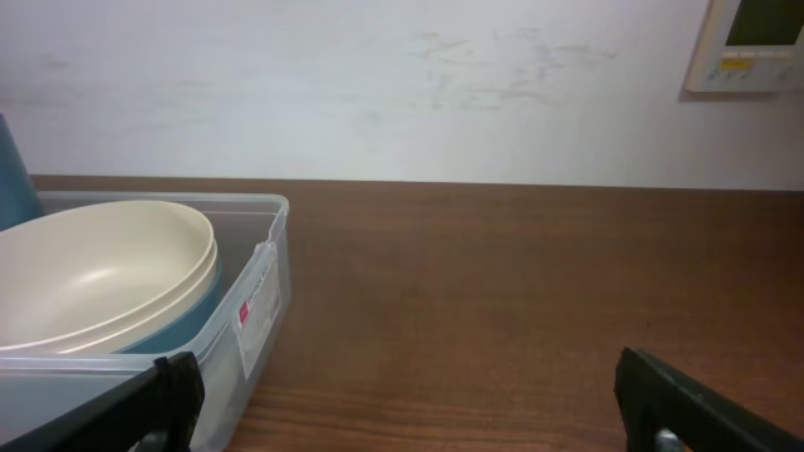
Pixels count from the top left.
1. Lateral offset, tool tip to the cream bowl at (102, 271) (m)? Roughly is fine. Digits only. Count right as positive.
-0.25
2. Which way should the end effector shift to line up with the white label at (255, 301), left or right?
left
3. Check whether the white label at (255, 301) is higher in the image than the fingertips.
Yes.
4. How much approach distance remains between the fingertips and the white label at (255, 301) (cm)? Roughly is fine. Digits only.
16
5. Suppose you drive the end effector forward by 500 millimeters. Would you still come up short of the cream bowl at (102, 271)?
No.
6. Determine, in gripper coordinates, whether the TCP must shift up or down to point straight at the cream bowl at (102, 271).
down
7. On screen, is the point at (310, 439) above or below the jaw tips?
Below.
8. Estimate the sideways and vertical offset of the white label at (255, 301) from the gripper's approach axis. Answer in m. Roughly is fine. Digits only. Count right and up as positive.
[-0.10, -0.09]
